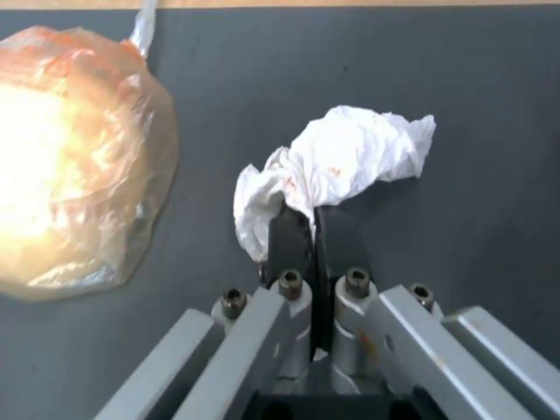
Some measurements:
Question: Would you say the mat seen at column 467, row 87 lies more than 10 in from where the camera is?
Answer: no

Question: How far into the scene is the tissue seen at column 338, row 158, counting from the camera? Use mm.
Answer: Roughly 129 mm.

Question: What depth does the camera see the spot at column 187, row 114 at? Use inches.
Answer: Estimated at 6.2 in.

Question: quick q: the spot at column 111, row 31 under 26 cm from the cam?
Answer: yes

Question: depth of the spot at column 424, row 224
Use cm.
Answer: I'd estimate 12.6 cm.

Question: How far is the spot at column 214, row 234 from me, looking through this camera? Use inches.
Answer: It's 5.0 in away.

